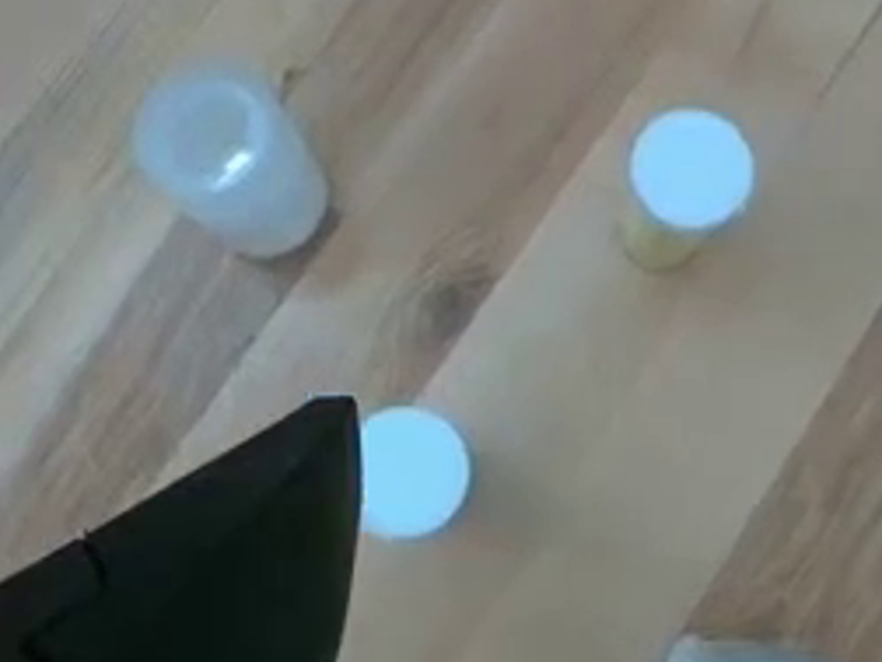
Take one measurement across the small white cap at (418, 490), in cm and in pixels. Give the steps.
True size ≈ 2.6 cm
Endpoints: (418, 408), (418, 537)
Apparent size = 537 - 408 = 129 px
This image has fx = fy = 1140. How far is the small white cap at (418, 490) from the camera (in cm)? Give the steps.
Distance = focal length · true size / apparent size = 1140 · 2.6 / 129 = 23.0 cm
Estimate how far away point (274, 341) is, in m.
0.295
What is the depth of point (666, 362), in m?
0.297
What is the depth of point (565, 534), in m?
0.287
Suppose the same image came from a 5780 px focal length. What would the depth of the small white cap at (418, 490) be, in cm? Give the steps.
Distance = focal length · true size / apparent size = 5780 · 2.6 / 129 = 116.5 cm
